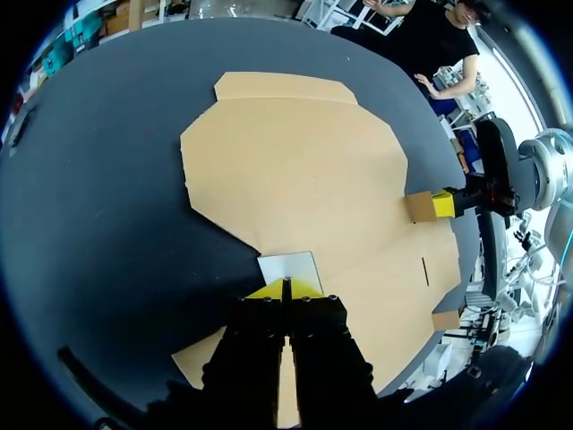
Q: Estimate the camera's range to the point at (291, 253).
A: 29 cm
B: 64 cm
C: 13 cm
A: C
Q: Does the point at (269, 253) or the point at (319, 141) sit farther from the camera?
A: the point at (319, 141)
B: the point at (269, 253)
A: A
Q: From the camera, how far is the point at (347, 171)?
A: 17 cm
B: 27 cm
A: A
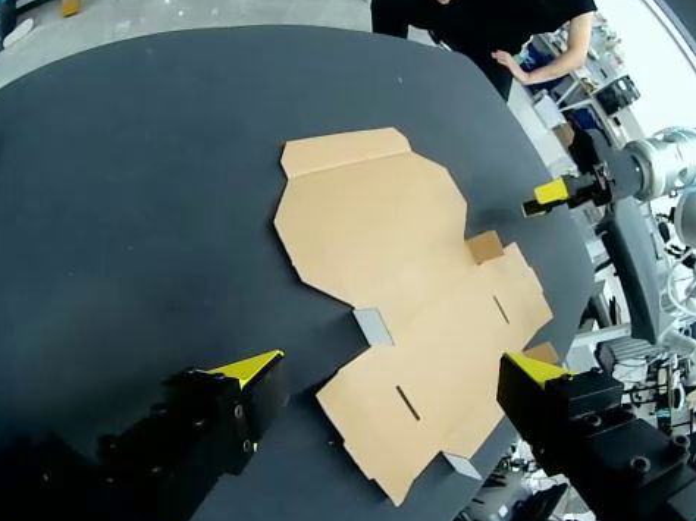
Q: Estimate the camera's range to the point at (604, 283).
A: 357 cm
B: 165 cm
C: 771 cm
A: B
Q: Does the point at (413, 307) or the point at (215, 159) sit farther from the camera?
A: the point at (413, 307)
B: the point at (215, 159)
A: A
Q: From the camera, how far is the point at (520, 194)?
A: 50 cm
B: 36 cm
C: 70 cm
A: A
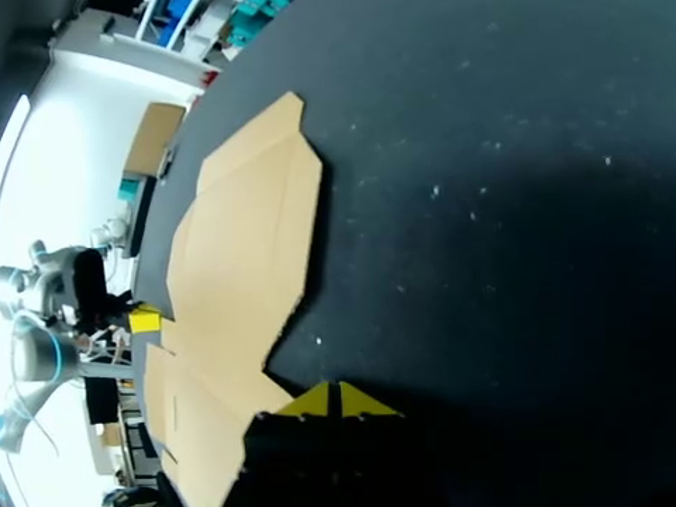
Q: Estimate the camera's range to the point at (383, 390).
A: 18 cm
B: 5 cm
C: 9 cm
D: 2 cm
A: C
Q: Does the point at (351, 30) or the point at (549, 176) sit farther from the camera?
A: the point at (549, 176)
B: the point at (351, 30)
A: B
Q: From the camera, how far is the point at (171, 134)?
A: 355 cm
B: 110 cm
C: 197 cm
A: B
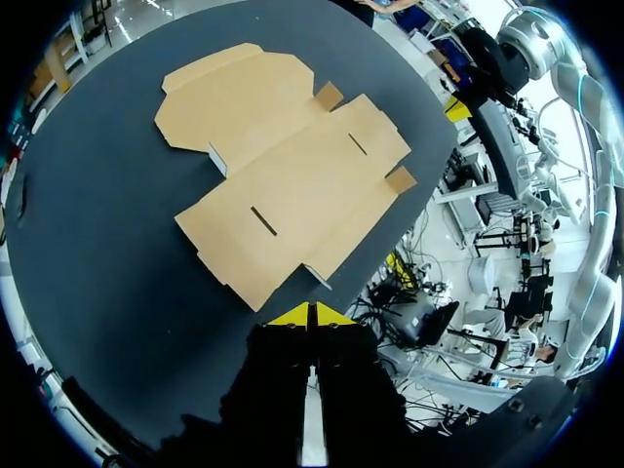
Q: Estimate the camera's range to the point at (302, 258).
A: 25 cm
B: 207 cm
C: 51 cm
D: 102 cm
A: A
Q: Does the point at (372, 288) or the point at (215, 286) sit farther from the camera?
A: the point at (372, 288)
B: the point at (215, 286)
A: A
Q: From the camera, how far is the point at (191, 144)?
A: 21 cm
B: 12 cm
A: A
